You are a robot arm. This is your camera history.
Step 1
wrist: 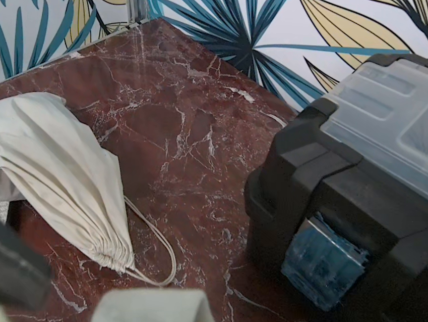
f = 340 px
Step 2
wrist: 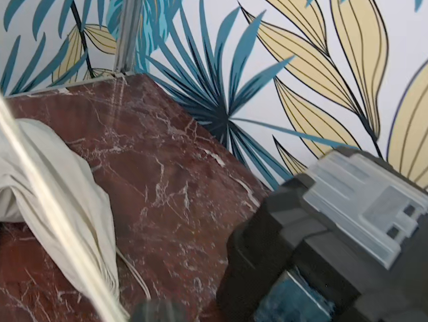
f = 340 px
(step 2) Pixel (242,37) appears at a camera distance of 57.7 centimeters.
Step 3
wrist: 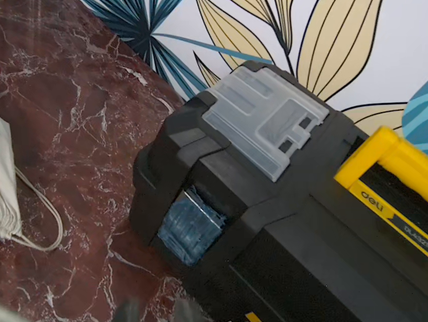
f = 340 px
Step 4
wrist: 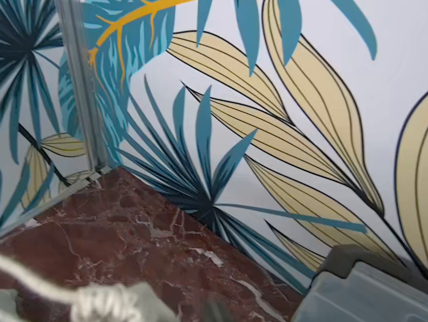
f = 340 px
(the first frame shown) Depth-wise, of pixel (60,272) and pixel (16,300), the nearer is pixel (16,300).
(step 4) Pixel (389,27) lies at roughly 31.4 centimeters from the camera.
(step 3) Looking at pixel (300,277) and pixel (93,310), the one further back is pixel (93,310).
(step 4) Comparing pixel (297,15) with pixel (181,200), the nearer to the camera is pixel (297,15).
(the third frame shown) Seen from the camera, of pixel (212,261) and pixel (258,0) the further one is pixel (258,0).
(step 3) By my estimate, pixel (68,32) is 56.2 centimeters from the camera.
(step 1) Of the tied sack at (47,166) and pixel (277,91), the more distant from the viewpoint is pixel (277,91).
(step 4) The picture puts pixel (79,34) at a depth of 58.1 centimeters.
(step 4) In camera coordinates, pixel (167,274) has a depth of 52.1 centimeters.
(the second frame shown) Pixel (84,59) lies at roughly 72.5 centimeters from the camera.
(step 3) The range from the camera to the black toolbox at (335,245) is 28.4 centimeters.
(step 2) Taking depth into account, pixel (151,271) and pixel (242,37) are 37.6 centimeters apart.
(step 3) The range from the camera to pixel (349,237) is 29.3 centimeters.
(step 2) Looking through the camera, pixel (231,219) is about 54.3 centimeters away.
